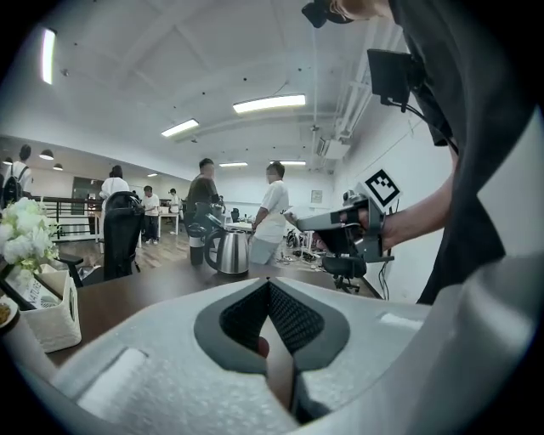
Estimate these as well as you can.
is the camera less than 1.5 m away from pixel (161, 145)
(Y/N) N.
For this image, determine the depth of pixel (309, 188). Answer in meters. Leave out the unit. 5.28
distance from camera to pixel (263, 134) (meters)? Leave out the unit. 3.52
What's the z-distance of pixel (328, 315) from the camera (meters)? Leave out the unit. 0.05
Which of these is closer to the viewer: pixel (371, 153) or pixel (295, 240)? pixel (371, 153)
What's the distance from my viewpoint to pixel (174, 227) (meters)? Leave out the unit. 4.23
Tell me how far it is between pixel (309, 188) and pixel (263, 134). Answer in meters. Leave out the unit. 2.88
How much is the distance from pixel (174, 227) to pixel (295, 240) (meters)? Leave out the unit. 4.54
